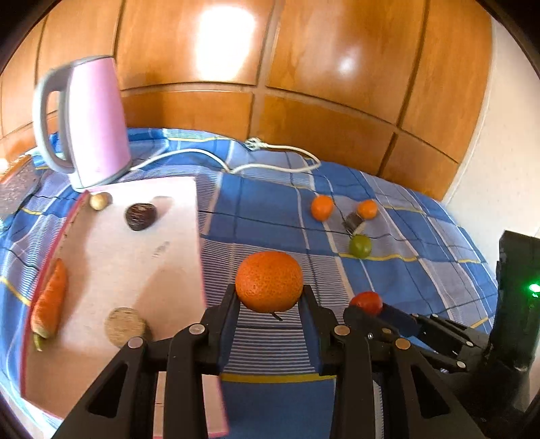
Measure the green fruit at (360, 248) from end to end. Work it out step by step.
Real span ≈ 3.2 cm
Endpoints: (360, 234), (360, 258)
Span in pixels = 258 - 234 = 24 px
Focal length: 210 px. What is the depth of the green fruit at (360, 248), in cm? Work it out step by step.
Distance from the camera = focal length × real span / span in pixels = 210 × 3.2 / 24 = 28.0 cm
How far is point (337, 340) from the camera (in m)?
0.072
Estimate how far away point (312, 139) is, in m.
0.474
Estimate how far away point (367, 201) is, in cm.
34.4
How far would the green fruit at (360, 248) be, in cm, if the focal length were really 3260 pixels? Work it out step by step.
Distance from the camera = focal length × real span / span in pixels = 3260 × 3.2 / 24 = 434.7 cm
